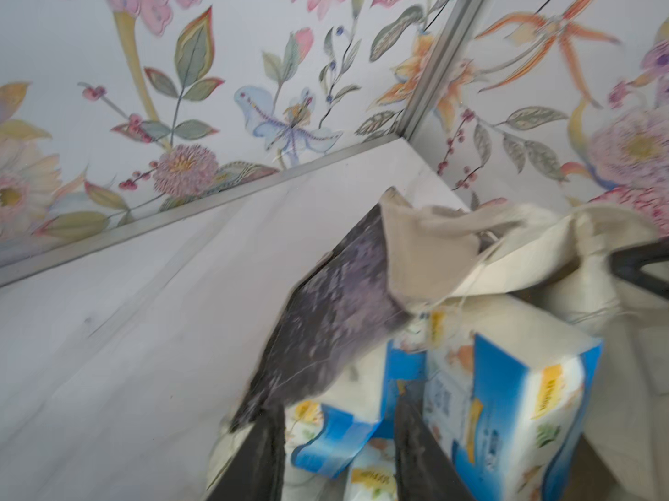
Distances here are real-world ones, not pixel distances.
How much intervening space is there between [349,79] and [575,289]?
0.427 m

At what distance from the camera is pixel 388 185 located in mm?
568

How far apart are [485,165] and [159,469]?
643 mm

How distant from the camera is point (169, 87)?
1.103ft

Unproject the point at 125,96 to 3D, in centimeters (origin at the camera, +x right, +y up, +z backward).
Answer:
(-21.3, 14.8, -31.6)

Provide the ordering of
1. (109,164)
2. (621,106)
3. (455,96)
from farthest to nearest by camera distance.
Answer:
(455,96) > (621,106) > (109,164)

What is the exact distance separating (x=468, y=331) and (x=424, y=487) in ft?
0.485

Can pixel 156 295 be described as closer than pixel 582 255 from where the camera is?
No

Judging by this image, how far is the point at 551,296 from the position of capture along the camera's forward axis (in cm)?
22.4

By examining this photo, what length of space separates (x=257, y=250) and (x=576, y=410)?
0.368 metres

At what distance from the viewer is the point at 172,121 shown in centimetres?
36.6

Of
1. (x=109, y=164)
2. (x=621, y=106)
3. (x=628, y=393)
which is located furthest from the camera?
(x=621, y=106)

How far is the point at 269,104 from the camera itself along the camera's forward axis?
17.16 inches

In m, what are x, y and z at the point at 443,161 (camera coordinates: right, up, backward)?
(0.236, 0.180, -0.656)

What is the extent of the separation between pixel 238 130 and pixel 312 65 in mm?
135

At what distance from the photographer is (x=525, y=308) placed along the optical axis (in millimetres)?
205

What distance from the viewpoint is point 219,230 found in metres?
0.435

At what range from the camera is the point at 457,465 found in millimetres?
215

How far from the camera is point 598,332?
8.09 inches

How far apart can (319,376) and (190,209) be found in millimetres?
371

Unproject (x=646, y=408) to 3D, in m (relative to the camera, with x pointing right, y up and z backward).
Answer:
(0.184, -0.087, -0.180)

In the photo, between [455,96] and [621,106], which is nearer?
[621,106]

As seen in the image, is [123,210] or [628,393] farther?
[123,210]
